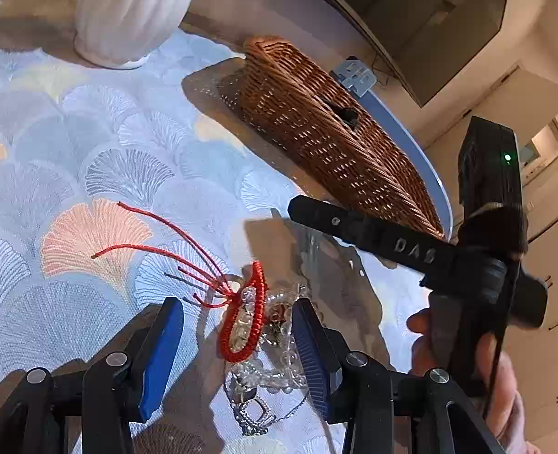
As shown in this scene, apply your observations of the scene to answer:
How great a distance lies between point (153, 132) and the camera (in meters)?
0.172

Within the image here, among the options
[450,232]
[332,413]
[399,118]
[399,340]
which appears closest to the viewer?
[332,413]

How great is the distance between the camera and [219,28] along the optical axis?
332 millimetres

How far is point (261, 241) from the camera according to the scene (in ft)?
0.607

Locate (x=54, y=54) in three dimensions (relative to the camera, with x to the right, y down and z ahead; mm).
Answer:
(-173, -142, 141)

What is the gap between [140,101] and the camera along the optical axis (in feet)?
0.587

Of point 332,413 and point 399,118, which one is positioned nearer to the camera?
point 332,413

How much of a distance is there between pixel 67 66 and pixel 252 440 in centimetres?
27.5

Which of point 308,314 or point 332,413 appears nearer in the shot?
point 332,413

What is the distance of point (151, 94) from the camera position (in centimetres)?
19.1

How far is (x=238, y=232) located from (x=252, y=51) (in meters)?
0.147

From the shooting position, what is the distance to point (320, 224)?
184 mm

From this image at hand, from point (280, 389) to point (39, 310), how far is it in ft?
0.408

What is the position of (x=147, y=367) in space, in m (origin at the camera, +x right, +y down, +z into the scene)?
(-0.037, 0.041, 0.069)

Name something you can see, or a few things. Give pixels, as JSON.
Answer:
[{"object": "red cord bracelet", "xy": [244, 321]}]

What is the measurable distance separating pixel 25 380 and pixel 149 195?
11.6 centimetres

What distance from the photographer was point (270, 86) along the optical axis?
0.706 ft

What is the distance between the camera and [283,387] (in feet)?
0.452
